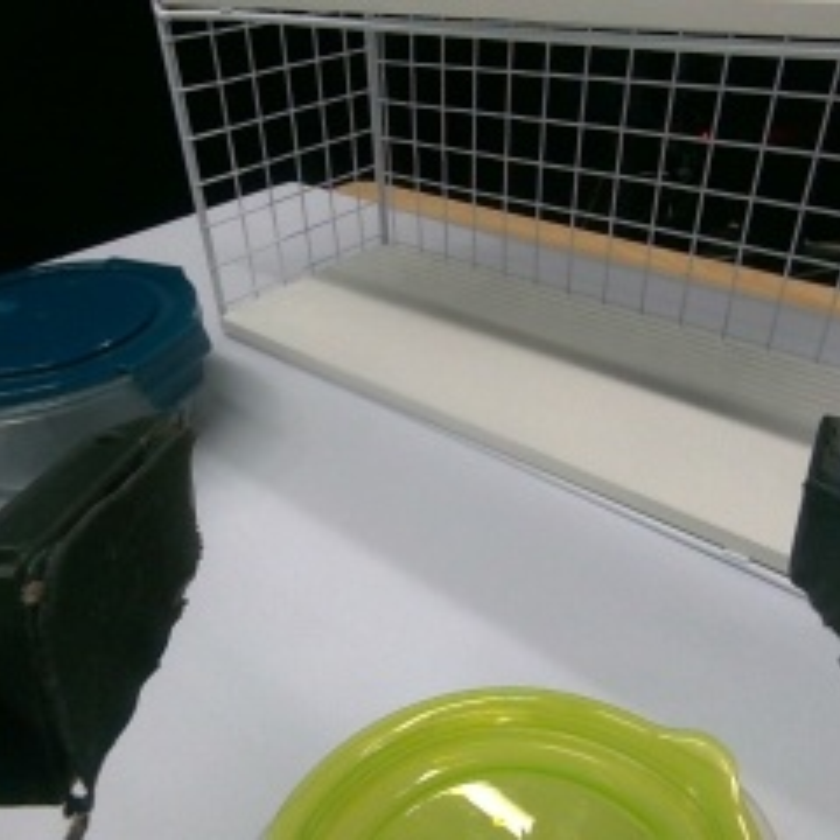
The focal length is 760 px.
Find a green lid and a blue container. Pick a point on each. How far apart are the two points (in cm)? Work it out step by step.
Green lid: at (519, 771), depth ≈ 17.0 cm
Blue container: at (36, 344), depth ≈ 34.7 cm
Gap across the image ≈ 22.7 cm
Depth gap = 34.7 - 17.0 = 17.7 cm
Total distance = sqrt(gap across the image^2 + depth gap^2) = sqrt(22.7^2 + 17.7^2) = 28.8 cm
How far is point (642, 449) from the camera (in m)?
0.35
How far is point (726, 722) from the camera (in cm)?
24.6
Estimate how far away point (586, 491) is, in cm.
34.1
